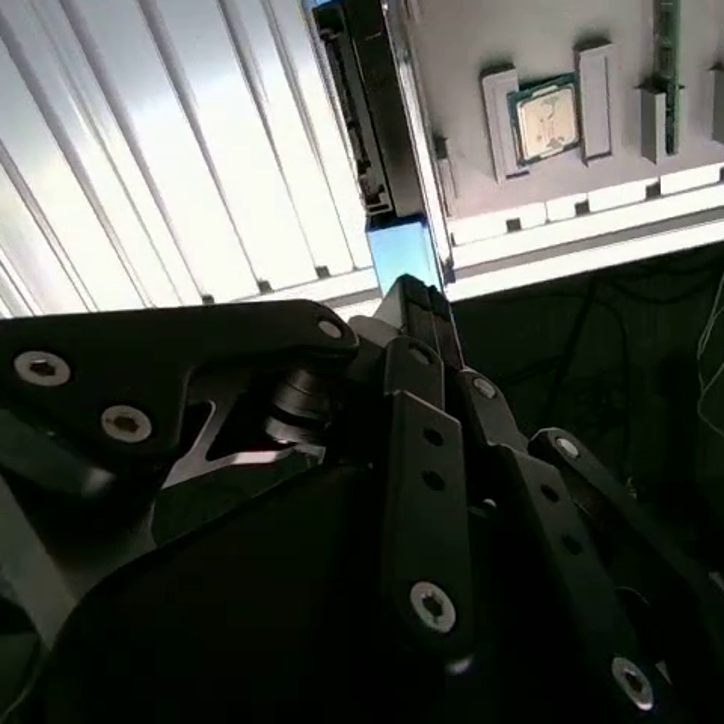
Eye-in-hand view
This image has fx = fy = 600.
- What's farther from the viewpoint: the disk or the grey tray?
- Probably the grey tray.
- How wide must the gripper open to fit around the square processor chip?
- Roughly 3.5cm.
